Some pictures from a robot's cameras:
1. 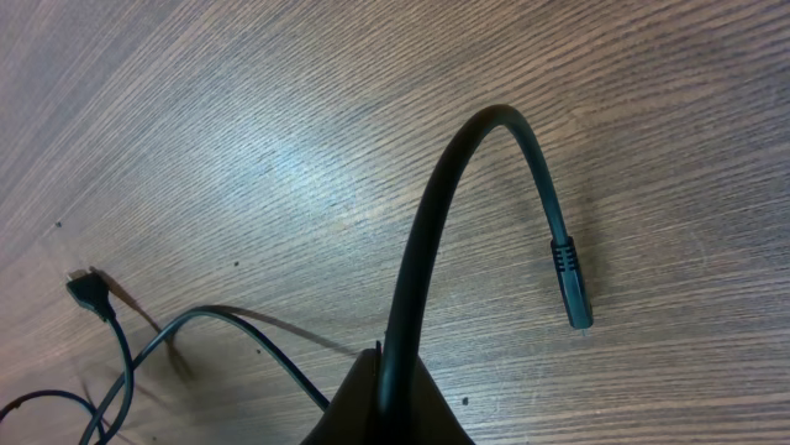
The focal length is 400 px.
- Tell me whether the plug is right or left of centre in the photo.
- Left
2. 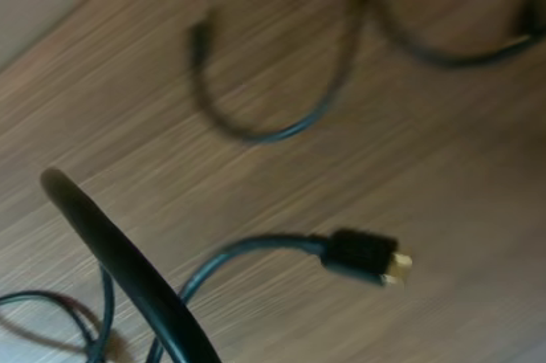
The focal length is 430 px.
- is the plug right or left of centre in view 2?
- Right
